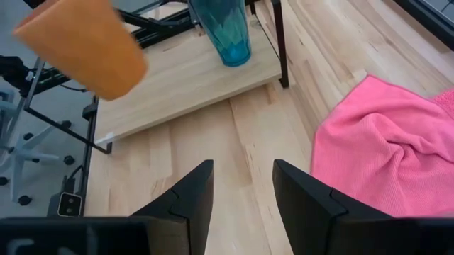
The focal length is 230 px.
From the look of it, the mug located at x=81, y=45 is 19.9 centimetres from the camera.
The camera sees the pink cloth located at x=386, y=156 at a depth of 30.2 centimetres.
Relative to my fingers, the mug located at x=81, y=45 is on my left.
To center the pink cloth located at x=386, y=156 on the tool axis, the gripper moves 20.5 centimetres right and 8.4 centimetres down.
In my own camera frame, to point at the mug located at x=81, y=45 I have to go up.
